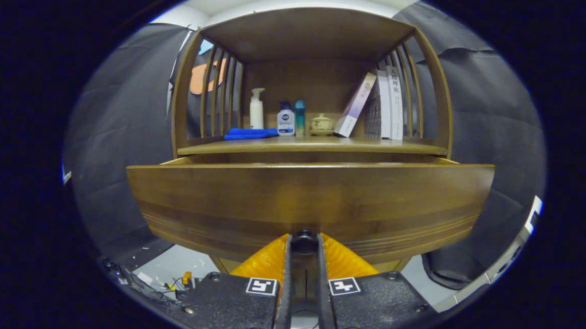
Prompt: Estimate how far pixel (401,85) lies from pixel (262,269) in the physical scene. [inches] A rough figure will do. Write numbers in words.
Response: Twenty-one inches.

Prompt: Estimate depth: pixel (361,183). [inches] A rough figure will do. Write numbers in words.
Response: Five inches.

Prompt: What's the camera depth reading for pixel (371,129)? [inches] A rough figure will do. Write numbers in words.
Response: Eighteen inches.

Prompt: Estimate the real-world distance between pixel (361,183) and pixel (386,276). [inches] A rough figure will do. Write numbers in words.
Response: Four inches.

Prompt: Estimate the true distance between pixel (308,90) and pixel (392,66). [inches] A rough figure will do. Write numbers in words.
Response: Twelve inches.

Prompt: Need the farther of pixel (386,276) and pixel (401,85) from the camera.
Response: Pixel (401,85).

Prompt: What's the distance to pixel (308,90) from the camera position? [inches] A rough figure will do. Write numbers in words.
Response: Twenty-one inches.

